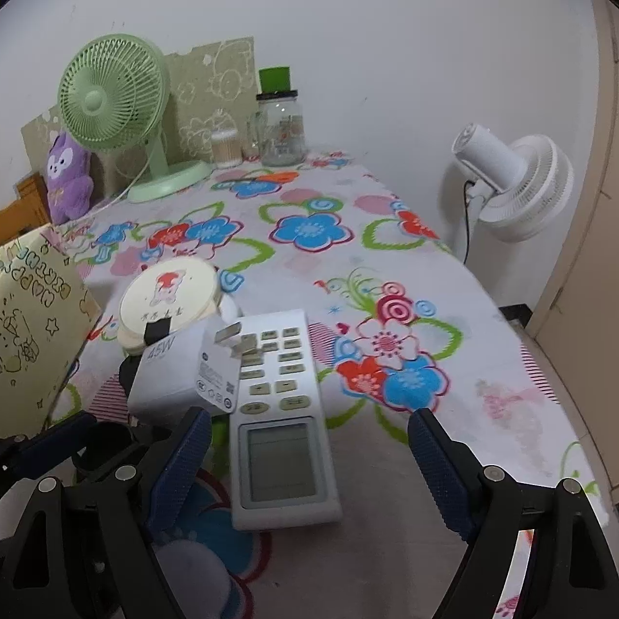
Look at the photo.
### If this image were split down the middle into two tiles, which tile would hold the white fan, right or left?
right

### If I flick the white fan sideways toward whichever left-or-right border of the image is farthest, does it go right or left?
left

### For an observer way out past the white remote control and the white fan, facing the camera, which would be the foreground object, the white fan or the white remote control?
the white fan

